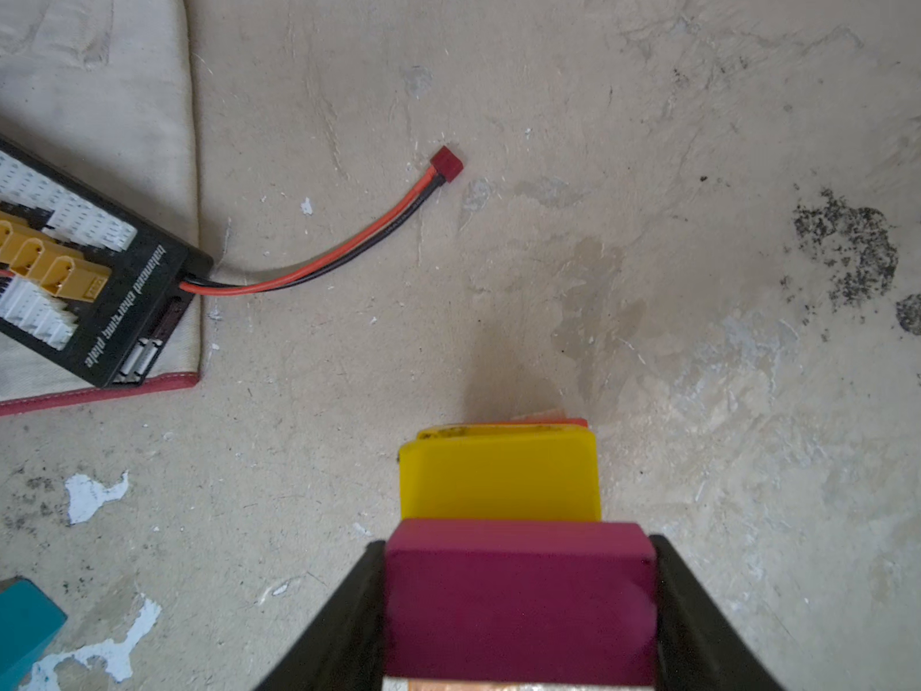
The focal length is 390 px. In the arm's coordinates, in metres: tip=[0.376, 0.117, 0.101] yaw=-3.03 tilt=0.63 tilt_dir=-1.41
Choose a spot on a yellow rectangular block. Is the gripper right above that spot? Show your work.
Yellow rectangular block: at (500, 475)
Spot straight below the gripper: (505, 565)
Gap right in the picture ≈ -0.002 m
Gap up in the picture ≈ 0.017 m
Picture right, in the arm's axes = (cos(yaw), sin(yaw)) = (cos(-3.03), sin(-3.03)) = (-0.994, -0.111)
Picture up, in the arm's axes = (-sin(yaw), cos(yaw)) = (0.111, -0.994)
Move = gap right * picture right + gap up * picture up = -0.002 * (-0.994, -0.111) + 0.017 * (0.111, -0.994) = (0.004, -0.017) m
Target = tip + move = (0.376, 0.117) + (0.004, -0.017) = (0.380, 0.100) m
Length of the move = sqrt(0.004^2 + (-0.017)^2) = 0.017 m
Lined up (within 0.02 m)? 0.017 < 0.02, so yes
